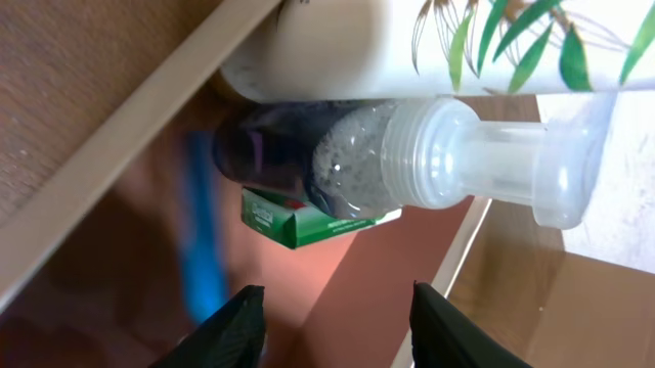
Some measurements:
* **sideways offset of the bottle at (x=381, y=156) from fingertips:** right: 2 cm
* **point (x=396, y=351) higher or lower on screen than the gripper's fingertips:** lower
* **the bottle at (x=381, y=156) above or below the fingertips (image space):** above
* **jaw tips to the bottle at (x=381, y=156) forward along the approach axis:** 4 cm
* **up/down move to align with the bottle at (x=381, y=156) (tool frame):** up: 3 cm
